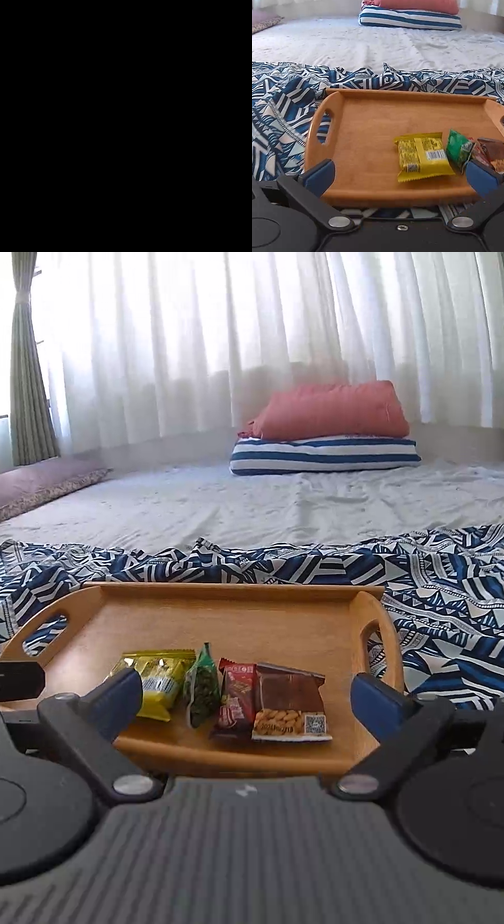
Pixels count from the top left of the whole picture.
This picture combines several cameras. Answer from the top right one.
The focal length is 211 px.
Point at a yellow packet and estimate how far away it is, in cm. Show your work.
Location: (421, 157)
Edge pixels: (398, 159), (445, 153)
Size in the image = √((445 − 398)² + (159 − 153)²) = 47 px
Physical size ≈ 6.5 cm
Distance = focal length × physical size ÷ size in the image = 211 × 6.5 ÷ 47 = 29.2 cm
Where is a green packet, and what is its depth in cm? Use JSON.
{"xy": [458, 151], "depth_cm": 27.9}
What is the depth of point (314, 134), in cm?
27.7
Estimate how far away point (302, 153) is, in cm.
28.6
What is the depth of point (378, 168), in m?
0.280
